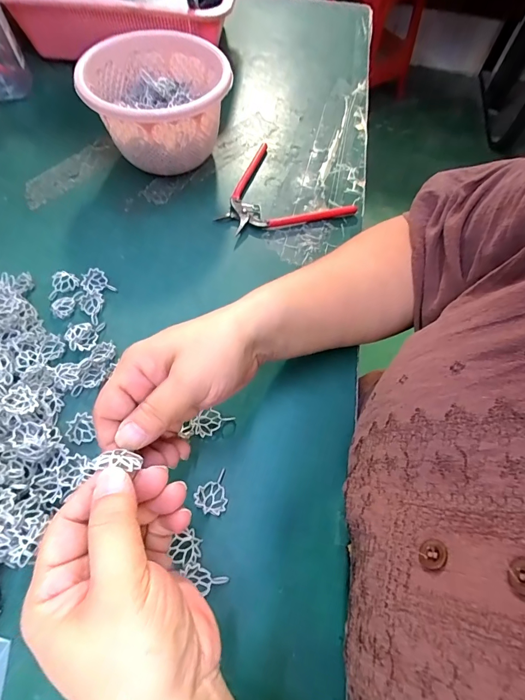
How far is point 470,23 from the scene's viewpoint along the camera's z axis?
1.621 metres

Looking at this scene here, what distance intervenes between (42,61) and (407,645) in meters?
0.708

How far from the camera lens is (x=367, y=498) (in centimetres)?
20.5

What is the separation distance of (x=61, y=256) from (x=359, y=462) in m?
0.327

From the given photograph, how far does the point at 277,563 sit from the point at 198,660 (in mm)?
97

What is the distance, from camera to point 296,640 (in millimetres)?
229

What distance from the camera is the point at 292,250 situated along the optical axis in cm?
37.5

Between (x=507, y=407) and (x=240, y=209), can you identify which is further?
(x=240, y=209)

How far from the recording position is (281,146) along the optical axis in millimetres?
445

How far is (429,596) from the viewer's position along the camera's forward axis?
0.515 feet

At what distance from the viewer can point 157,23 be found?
1.442 ft

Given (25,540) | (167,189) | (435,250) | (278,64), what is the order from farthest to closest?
(278,64) → (167,189) → (435,250) → (25,540)

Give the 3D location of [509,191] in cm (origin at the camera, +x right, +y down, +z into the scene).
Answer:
(15.3, -9.8, 22.8)

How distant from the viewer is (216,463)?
275mm

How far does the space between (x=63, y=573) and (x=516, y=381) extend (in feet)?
0.724

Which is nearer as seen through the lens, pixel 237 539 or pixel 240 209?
pixel 237 539

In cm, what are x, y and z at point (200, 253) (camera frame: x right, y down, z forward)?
(-6.4, -9.9, 37.6)

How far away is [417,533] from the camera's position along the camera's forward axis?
0.177 m

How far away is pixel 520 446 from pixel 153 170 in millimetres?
413

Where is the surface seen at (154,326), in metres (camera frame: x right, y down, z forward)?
(-0.099, -0.022, 0.337)

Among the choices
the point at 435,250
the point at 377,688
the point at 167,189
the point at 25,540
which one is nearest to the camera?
the point at 377,688

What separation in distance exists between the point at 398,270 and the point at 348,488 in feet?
0.548

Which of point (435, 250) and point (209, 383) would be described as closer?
point (209, 383)
